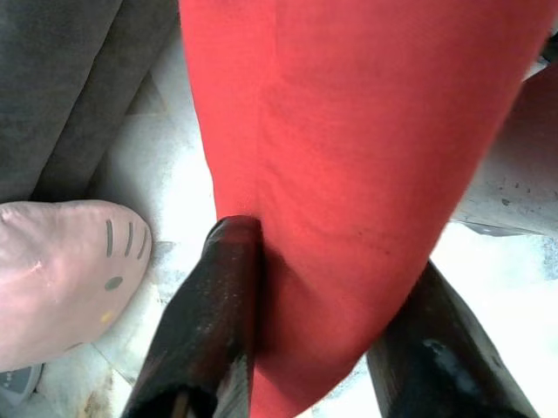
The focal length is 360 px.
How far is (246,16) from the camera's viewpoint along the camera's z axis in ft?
0.26

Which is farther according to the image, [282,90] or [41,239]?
[41,239]

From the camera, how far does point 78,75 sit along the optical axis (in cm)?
51.9

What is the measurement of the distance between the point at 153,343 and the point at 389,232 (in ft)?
0.13

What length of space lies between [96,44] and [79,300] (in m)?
0.45

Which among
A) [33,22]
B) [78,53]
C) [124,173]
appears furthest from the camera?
[124,173]

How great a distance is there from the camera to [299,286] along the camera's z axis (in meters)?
0.07

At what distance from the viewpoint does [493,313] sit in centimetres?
57.5

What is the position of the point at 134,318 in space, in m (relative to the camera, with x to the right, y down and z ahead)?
(-0.364, 0.272, 0.872)

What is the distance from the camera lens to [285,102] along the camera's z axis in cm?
6.2

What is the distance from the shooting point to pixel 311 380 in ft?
0.23

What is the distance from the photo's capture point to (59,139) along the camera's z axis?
570mm

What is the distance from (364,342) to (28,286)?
27.22 inches

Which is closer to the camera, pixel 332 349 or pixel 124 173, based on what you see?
pixel 332 349

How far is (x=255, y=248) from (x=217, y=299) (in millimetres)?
19

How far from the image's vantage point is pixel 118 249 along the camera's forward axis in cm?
69.3

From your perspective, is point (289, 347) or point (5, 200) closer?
point (289, 347)

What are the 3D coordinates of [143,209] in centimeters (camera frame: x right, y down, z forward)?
(-32.7, 0.3, 83.5)

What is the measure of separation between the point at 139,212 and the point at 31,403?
0.73 m

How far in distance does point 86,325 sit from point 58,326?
0.193 feet

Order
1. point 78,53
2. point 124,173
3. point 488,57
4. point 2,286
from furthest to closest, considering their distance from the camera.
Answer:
point 124,173, point 2,286, point 78,53, point 488,57

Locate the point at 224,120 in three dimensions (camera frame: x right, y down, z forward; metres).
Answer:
(-0.016, -0.025, 0.101)

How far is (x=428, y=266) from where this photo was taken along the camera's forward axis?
2.53 inches
